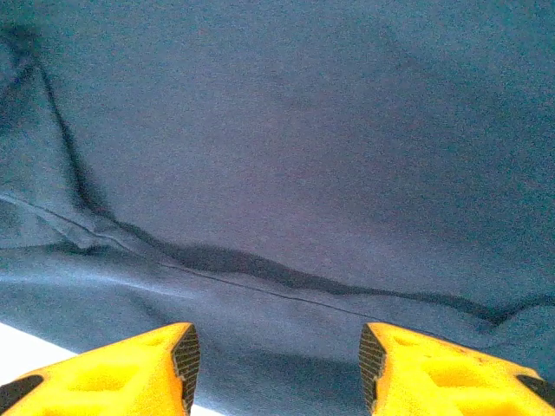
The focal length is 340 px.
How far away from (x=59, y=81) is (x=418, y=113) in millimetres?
247

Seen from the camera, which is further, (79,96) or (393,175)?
(79,96)

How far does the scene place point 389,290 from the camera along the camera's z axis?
173mm

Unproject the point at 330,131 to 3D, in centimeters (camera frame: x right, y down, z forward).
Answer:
(2.9, -4.5, 18.9)

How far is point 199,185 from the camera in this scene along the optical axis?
8.16 inches

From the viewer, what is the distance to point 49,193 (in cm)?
23.4

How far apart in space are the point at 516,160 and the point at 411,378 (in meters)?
0.145

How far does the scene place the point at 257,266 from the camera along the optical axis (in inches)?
7.56

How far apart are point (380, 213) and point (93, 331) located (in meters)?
0.187

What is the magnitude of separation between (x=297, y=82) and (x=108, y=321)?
0.184 m

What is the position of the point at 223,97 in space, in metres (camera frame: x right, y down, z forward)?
(-0.033, -0.070, 0.209)

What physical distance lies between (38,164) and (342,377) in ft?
0.801

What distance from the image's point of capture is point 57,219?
0.749 ft

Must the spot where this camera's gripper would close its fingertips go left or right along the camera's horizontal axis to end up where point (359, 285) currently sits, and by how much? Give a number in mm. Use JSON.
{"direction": "right", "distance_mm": 42}

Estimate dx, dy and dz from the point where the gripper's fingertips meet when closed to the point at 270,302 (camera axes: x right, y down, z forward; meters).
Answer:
(-0.004, 0.014, 0.093)

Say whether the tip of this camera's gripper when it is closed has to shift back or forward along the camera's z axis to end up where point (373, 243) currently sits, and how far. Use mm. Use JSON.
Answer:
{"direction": "forward", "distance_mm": 83}

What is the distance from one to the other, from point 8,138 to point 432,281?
299 mm

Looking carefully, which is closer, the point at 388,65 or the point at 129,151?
the point at 388,65

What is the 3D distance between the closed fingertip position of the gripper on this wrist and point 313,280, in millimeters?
92

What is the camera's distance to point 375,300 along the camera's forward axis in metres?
0.173

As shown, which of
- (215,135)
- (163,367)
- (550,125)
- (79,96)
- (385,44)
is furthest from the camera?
(79,96)

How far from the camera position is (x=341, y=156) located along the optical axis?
18.6 centimetres

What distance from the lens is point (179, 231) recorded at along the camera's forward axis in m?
0.208

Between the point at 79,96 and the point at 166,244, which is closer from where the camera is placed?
the point at 166,244

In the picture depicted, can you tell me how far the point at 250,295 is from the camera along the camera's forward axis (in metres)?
0.189

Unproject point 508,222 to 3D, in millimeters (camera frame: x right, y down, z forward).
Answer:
(110, 5, 160)

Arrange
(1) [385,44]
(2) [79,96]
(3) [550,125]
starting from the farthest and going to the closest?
(2) [79,96] > (1) [385,44] > (3) [550,125]
